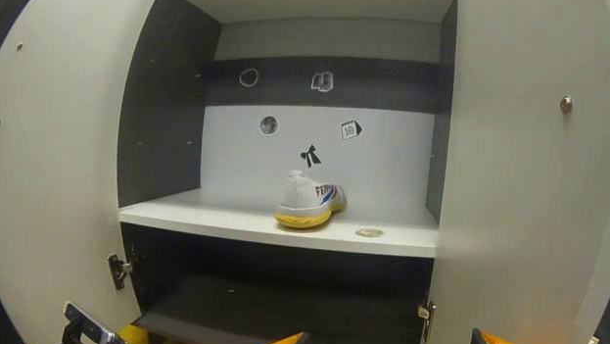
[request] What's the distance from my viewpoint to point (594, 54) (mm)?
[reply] approximately 73 mm
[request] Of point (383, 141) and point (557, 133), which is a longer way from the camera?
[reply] point (383, 141)
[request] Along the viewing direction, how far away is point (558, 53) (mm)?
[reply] approximately 100 mm
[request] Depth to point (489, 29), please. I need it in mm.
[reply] approximately 193 mm
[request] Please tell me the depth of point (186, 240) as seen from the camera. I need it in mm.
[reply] approximately 622 mm
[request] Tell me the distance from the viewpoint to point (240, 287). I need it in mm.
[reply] approximately 583 mm
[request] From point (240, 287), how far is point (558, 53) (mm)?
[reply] approximately 635 mm
